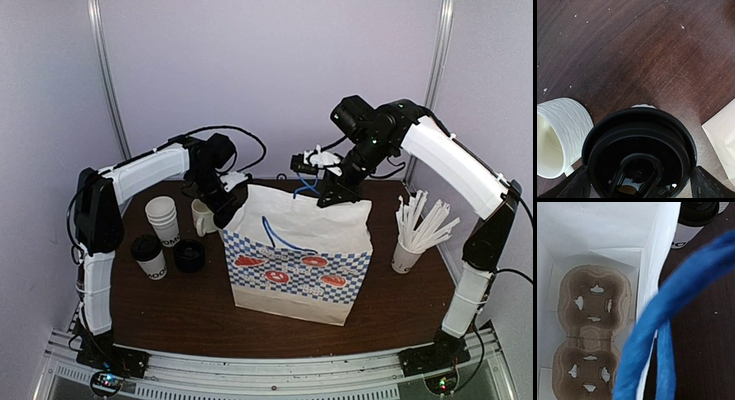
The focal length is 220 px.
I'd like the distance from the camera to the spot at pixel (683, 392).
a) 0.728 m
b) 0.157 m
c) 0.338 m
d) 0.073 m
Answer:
c)
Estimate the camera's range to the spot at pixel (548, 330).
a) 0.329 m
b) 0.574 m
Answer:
a)
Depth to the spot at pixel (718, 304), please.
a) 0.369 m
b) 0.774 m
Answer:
a)
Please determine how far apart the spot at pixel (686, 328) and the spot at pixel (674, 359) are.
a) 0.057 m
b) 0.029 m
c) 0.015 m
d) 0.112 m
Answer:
a)
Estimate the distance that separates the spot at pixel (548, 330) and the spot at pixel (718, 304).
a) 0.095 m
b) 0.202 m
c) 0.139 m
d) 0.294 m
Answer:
d)
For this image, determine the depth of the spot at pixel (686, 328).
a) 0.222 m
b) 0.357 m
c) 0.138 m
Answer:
b)
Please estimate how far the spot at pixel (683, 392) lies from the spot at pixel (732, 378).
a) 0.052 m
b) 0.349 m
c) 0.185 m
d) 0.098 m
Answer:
d)
